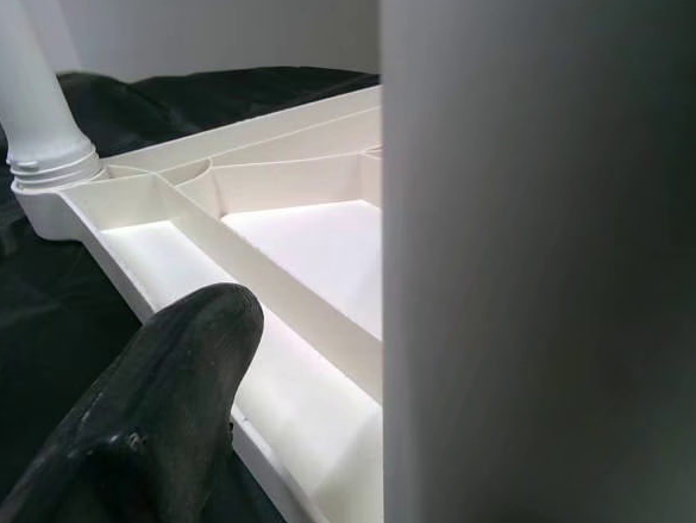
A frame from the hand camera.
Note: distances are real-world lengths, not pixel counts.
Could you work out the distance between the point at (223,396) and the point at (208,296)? My estimate is 1.7 cm.
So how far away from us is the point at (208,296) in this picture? Approximately 8.6 cm.
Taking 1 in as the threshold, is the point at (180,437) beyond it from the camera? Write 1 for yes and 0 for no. 1
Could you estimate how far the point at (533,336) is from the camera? I'd say 7.4 cm.
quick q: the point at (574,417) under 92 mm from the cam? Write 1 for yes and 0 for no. 1
